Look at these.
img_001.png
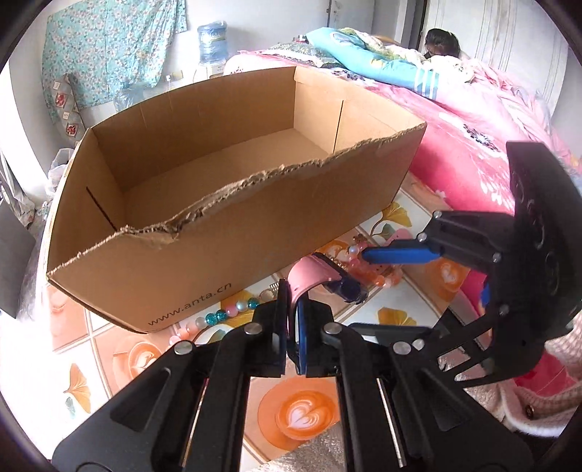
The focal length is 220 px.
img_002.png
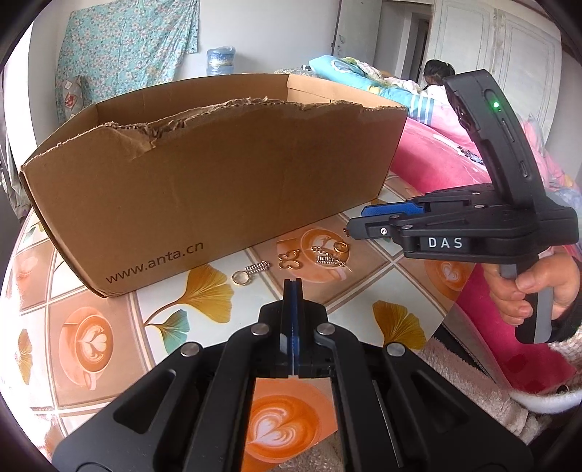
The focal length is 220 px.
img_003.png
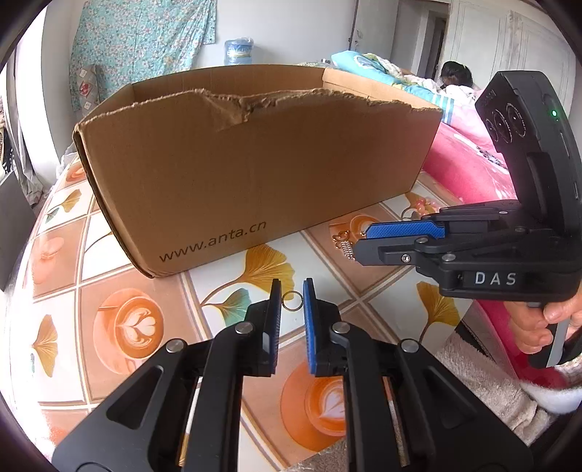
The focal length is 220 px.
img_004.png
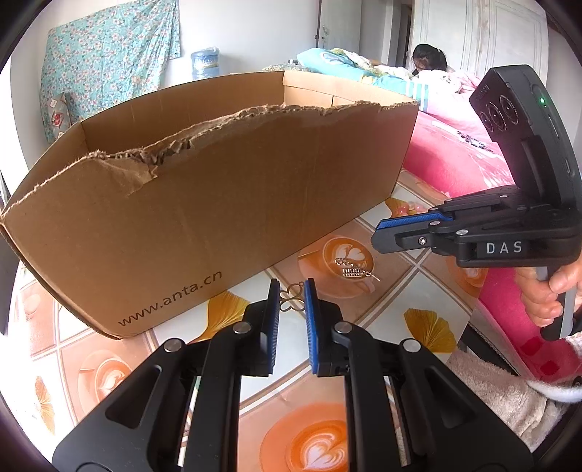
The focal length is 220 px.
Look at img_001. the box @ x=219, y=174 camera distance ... 27.2 cm
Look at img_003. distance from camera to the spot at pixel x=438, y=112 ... 16.8 cm
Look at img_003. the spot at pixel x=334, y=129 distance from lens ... 12.3 cm
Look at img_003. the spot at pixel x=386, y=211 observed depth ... 21.3 cm
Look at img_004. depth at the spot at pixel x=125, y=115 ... 18.2 cm
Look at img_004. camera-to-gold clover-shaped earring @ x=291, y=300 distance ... 14.1 cm
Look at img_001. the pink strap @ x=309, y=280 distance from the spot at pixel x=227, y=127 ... 27.4 cm
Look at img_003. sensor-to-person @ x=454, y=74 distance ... 82.0 cm
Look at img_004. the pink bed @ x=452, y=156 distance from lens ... 28.4 cm
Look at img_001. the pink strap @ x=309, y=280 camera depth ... 10.8 cm
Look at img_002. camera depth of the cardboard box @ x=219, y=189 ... 12.1 cm
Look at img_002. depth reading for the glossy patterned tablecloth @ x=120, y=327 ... 10.5 cm
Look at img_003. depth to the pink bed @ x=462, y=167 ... 29.5 cm
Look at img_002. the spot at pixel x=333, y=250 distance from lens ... 18.0 cm
